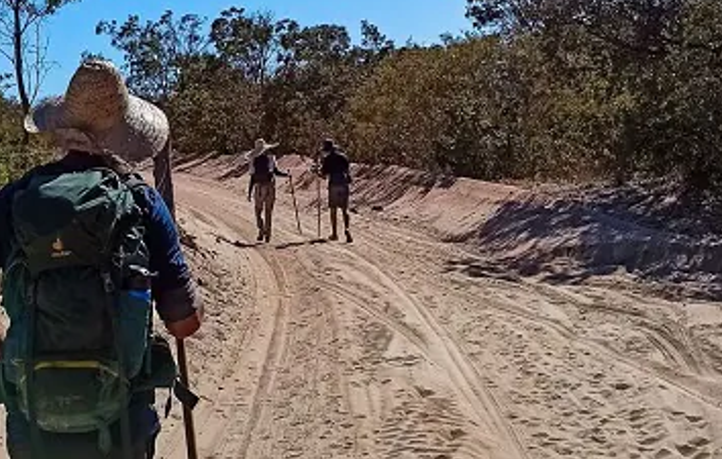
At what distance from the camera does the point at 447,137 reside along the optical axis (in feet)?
84.1

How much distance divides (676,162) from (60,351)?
1575 cm

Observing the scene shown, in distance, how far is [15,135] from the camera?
16.0 m

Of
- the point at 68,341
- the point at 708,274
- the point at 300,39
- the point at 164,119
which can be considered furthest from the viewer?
the point at 300,39

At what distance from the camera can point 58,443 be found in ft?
9.62

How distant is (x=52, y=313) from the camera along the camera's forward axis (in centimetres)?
286

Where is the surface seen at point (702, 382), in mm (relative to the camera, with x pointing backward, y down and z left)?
(-8421, 1199, -2694)

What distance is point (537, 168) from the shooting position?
24722 mm

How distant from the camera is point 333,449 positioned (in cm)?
691

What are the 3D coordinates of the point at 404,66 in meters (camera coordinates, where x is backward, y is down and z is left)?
(-30.39, -4.83, -1.29)

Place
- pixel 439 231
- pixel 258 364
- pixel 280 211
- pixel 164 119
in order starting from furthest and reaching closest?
pixel 280 211 > pixel 439 231 > pixel 258 364 > pixel 164 119

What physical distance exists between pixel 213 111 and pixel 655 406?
39.8 metres

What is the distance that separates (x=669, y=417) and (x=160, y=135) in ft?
16.4

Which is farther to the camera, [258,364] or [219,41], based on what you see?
[219,41]

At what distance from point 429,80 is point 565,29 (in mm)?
8669

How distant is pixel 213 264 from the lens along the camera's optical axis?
13742 mm

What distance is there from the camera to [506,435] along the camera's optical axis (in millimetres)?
7057

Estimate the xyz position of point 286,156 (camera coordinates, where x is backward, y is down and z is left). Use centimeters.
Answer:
(-3865, -277, 281)

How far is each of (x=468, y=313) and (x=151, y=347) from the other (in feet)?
28.1

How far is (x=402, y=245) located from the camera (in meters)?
17.7

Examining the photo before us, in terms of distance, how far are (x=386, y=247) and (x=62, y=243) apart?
14.4 metres

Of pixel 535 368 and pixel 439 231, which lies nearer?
pixel 535 368

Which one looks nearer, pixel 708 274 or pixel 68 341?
pixel 68 341
